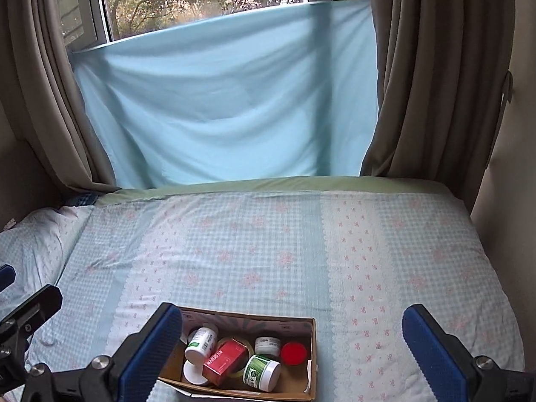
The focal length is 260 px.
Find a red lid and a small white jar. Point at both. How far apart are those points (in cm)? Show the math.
Red lid: at (294, 352), depth ≈ 50.0 cm
Small white jar: at (268, 344), depth ≈ 50.3 cm
Gap across the image ≈ 5.6 cm
Depth gap = 50.3 - 50.0 = 0.3 cm
Straight-line distance = √(gap across the image² + depth gap²) = √(5.6² + 0.3²) = 5.6 cm
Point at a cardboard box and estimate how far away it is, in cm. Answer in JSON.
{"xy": [311, 384], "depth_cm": 41.1}
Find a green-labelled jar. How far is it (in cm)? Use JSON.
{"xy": [262, 371], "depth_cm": 45.1}
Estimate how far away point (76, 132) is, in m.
0.783
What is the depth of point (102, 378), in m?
0.057
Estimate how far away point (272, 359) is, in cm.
51.5
